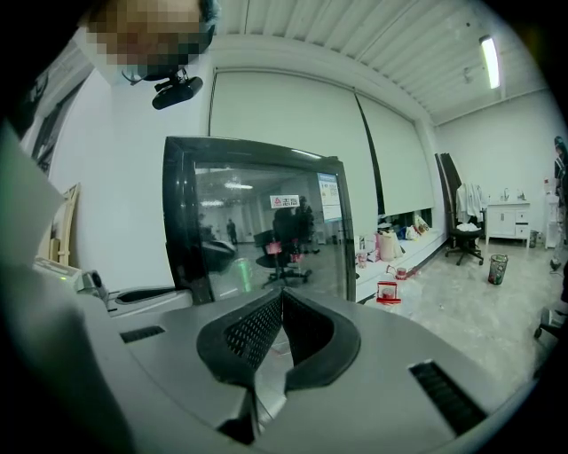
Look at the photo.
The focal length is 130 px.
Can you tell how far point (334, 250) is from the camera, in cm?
32.8 cm
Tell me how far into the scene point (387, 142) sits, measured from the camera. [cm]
148.1 cm
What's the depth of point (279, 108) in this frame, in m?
1.058 m
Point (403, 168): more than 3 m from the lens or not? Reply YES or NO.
NO
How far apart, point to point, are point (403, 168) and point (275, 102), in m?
2.005 m
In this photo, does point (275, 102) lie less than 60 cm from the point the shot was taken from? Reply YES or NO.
NO
